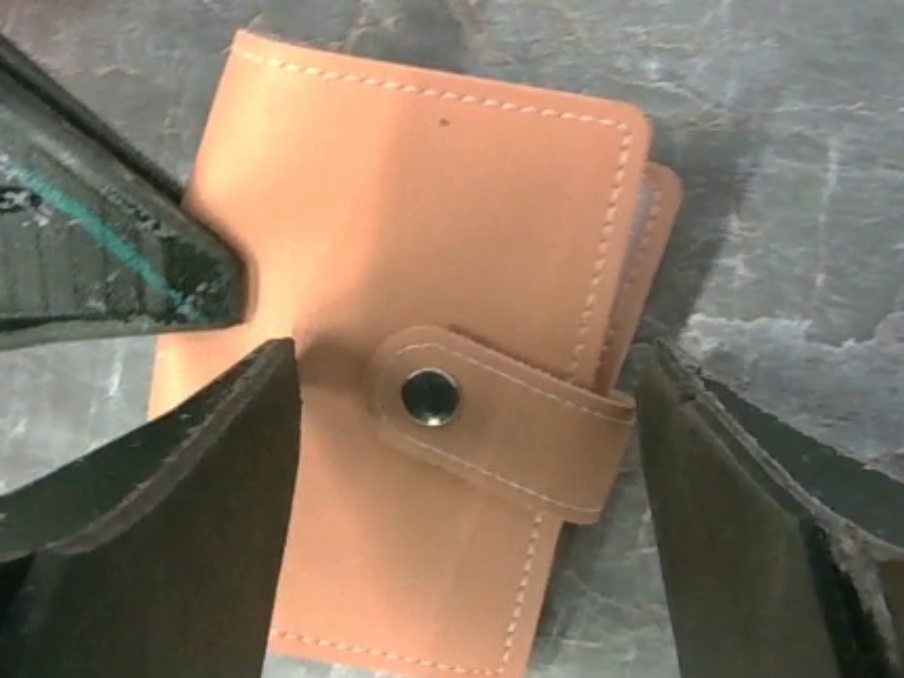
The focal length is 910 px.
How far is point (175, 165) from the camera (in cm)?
22.4
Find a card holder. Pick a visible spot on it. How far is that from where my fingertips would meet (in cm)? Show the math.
Where the fingertips would meet: at (468, 358), depth ≈ 15.0 cm
Card holder: at (441, 205), depth ≈ 14.2 cm
Forward = object depth - fingertip depth = 14.2 - 15.0 = -0.8 cm
Right of the fingertips ≈ -0.4 cm
Down from the fingertips ≈ -2.5 cm
Straight-line distance = √(forward² + right² + down²) = √((-0.8)² + (-0.4)² + (-2.5)²) = 2.7 cm
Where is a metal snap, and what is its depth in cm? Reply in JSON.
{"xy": [428, 388], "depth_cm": 14.5}
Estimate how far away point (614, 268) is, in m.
0.143
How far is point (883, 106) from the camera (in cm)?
15.3
